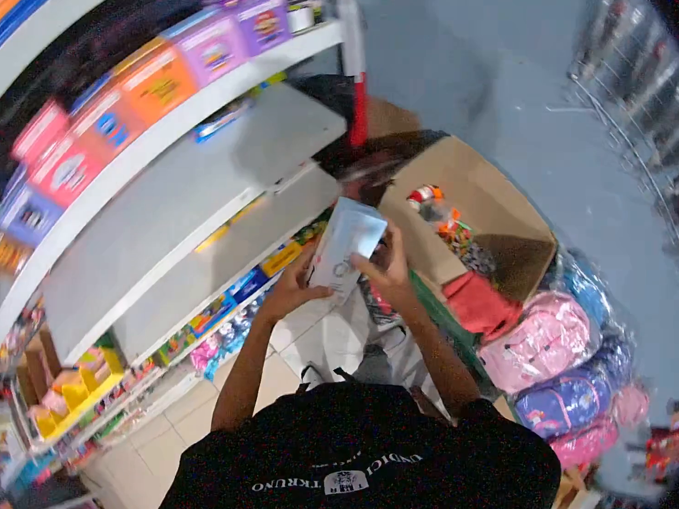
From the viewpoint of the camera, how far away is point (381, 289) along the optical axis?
1.379ft

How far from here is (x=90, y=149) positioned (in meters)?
0.220

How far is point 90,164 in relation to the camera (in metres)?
0.232

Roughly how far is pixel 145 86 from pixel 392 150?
85.4 centimetres

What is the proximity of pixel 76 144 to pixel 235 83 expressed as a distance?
23.1cm

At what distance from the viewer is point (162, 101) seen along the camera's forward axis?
0.834 feet

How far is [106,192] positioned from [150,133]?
0.104 m

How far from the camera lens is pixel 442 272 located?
2.343 ft

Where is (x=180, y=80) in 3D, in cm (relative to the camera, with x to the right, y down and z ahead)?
(-18.2, -21.4, 25.3)

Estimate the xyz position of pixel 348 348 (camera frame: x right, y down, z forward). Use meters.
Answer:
(0.053, 0.475, 1.385)

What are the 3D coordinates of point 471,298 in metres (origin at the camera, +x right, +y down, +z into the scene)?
(0.348, 0.111, 0.679)

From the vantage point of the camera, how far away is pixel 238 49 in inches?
11.17

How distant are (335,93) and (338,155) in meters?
0.235

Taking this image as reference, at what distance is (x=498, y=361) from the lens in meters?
0.810

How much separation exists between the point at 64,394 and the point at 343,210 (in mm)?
1090

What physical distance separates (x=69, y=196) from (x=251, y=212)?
608 mm

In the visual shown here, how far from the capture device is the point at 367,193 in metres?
1.062

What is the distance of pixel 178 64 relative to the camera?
9.28 inches
